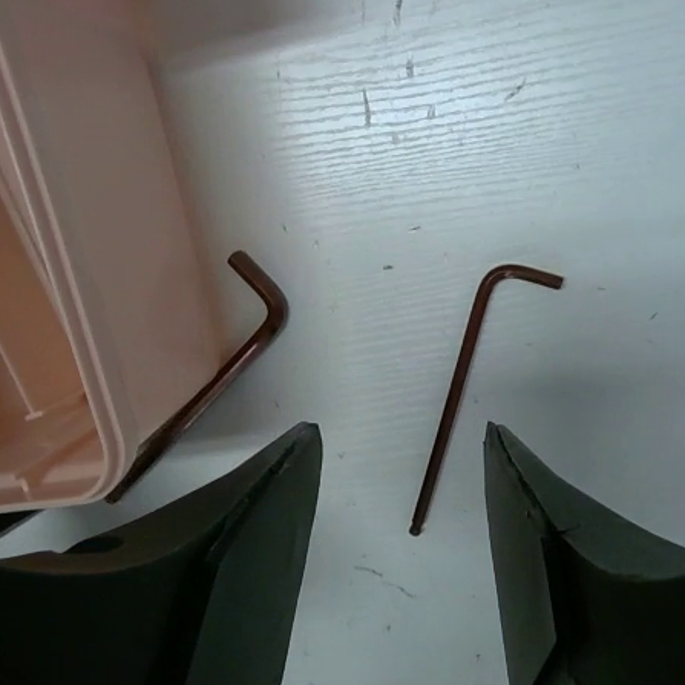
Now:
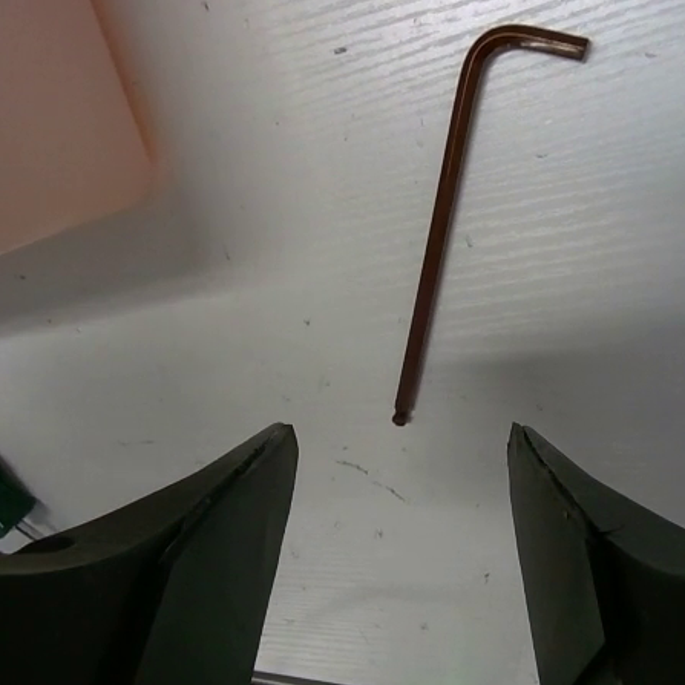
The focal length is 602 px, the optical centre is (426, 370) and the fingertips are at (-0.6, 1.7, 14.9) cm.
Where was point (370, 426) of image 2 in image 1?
[387, 537]
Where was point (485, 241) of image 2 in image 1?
[487, 399]
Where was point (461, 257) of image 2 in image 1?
[469, 410]
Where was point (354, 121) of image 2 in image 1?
[393, 315]
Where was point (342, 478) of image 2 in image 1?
[358, 582]
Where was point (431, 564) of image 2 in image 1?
[431, 651]
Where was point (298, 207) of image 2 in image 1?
[342, 370]
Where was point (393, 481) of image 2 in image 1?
[403, 581]
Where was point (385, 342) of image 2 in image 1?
[405, 471]
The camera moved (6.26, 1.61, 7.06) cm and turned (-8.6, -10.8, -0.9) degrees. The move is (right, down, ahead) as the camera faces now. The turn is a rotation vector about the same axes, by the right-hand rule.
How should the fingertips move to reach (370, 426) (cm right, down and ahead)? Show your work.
Match in image 1: (387, 537)
Lens distortion: small
Without the rotation = (387, 537) rotated by (8.6, 10.8, 0.9) degrees = (499, 444)
Disparity in x = 499 - 370 = 129 px
Pixels from centre = 499 - 426 = 73 px
Depth = (focal length · move right - pixels from centre · move ahead) / disparity = (602 · 6.26 - 73 · 7.06) / 129 = (3768.52 - 515.38) / 129 = 3253.14 / 129 = 25.2 cm
Right of the camera = (x - centre x) · depth / focal length = (370 - 426) · 25.2 / 602 = -2.3 cm
Down from the camera = (y - centre y) · depth / focal length = (426 - 370) · 25.2 / 602 = 2.3 cm
Offset = (right, down, depth) - fingertips = (-2.3, 2.3, 25.2) - (-0.6, 1.7, 14.9) = (-1.7, 0.6, 10.3) cm
Would the fingertips close on that exact spot? no
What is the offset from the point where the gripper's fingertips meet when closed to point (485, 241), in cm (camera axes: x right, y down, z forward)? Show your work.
Match in image 1: (487, 399)
Lens distortion: small
Without the rotation = (487, 399) rotated by (8.6, 10.8, 0.9) degrees = (606, 309)
Disparity in x = 606 - 485 = 121 px
Pixels from centre = 606 - 426 = 180 px
Depth = (focal length · move right - pixels from centre · move ahead) / disparity = (602 · 6.26 - 180 · 7.06) / 121 = (3768.52 - 1270.8) / 121 = 2497.72 / 121 = 20.6 cm
Right of the camera = (x - centre x) · depth / focal length = (485 - 426) · 20.6 / 602 = 2.0 cm
Down from the camera = (y - centre y) · depth / focal length = (241 - 370) · 20.6 / 602 = -4.4 cm
Offset = (right, down, depth) - fingertips = (2.0, -4.4, 20.6) - (-0.6, 1.7, 14.9) = (2.6, -6.1, 5.7) cm
Would the fingertips close on that exact spot? no
